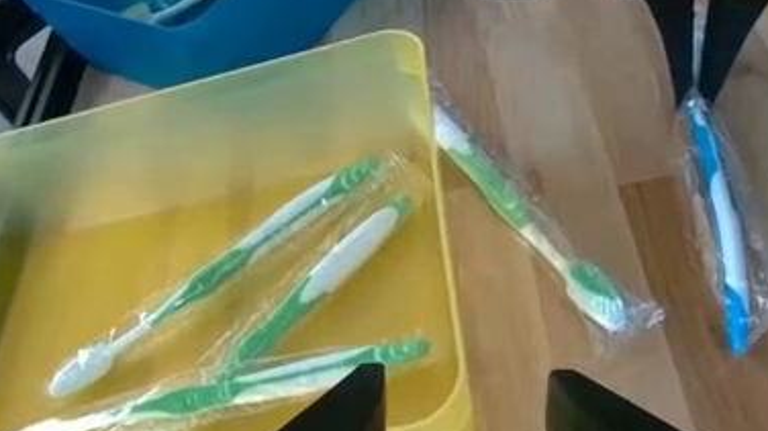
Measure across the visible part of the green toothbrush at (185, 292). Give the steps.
Physical size: about 18.8 cm
Endpoints: (49, 393), (370, 157)
Size in pixels = sqrt((370 - 49)^2 + (393 - 157)^2) = 398 px
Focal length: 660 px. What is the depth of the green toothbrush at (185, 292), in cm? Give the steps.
Distance from the camera = focal length * physical size / size in pixels = 660 * 18.8 / 398 = 31.2 cm
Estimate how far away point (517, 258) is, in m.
0.288
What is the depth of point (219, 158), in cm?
33.9
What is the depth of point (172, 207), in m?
0.360
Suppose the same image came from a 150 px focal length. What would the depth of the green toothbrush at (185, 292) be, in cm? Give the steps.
Distance from the camera = focal length * physical size / size in pixels = 150 * 18.8 / 398 = 7.1 cm
